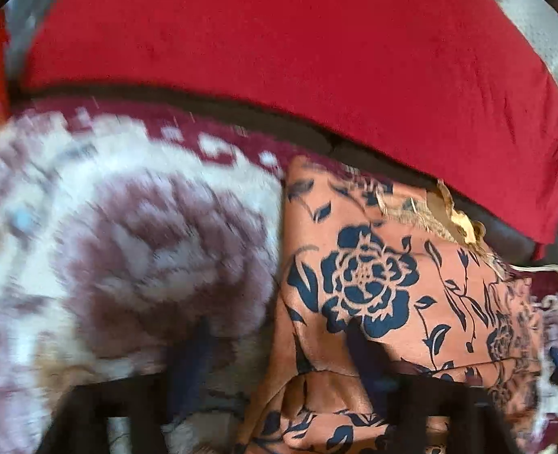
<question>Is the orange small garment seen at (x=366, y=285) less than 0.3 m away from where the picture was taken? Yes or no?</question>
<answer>Yes</answer>
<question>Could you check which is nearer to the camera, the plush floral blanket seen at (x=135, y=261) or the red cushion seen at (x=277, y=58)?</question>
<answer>The plush floral blanket</answer>
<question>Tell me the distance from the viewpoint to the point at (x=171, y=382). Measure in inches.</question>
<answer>2.7 in</answer>
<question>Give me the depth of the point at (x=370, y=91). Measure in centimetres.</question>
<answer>28.1 cm</answer>
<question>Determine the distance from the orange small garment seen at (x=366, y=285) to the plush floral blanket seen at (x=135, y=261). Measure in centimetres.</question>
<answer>15.2 cm</answer>
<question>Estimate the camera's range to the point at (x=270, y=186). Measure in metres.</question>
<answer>0.221 m</answer>
